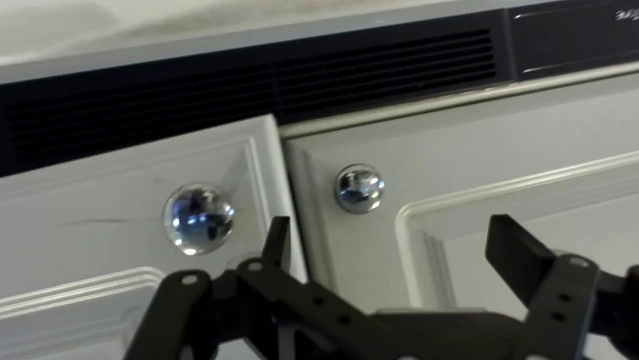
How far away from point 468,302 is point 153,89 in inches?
9.49

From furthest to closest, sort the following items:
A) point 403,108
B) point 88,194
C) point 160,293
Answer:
point 403,108, point 88,194, point 160,293

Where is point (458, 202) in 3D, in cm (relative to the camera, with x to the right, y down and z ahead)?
(9.2, 1.5, 24.3)

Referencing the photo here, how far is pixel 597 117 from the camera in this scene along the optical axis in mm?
255

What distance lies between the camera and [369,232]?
239mm

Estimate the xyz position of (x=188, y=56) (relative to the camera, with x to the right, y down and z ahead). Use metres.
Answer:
(-0.077, -0.073, 0.219)

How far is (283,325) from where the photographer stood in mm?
94

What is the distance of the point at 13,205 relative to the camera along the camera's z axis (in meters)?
0.206

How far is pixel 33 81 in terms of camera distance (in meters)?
0.208

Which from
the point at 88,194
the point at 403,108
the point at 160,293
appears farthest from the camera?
the point at 403,108

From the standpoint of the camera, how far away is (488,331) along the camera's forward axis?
0.088m

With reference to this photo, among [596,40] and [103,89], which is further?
[596,40]

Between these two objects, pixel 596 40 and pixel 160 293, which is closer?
pixel 160 293

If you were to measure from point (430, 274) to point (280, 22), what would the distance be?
187mm

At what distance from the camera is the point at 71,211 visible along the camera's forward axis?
0.208 metres

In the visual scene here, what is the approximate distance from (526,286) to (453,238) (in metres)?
0.116

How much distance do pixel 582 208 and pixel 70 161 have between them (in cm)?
32.8

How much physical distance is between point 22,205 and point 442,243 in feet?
0.826

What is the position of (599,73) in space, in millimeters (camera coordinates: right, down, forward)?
(196, -75, 256)

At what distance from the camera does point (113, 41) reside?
0.210 metres

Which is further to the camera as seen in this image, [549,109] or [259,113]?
[549,109]

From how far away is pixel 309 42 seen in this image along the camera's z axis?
229 mm

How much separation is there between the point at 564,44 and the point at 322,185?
19.3 cm
